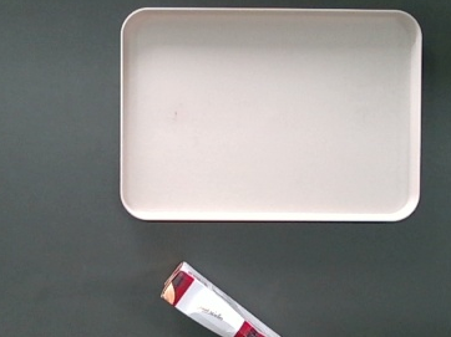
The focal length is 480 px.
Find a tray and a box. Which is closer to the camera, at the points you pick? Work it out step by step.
Tray: pixel (269, 115), depth ≈ 62.5 cm
Box: pixel (243, 336), depth ≈ 54.4 cm
Depths: 54.4 < 62.5
Closer to the camera: box
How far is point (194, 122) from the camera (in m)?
0.624
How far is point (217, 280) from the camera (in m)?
0.626
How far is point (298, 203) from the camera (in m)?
0.625
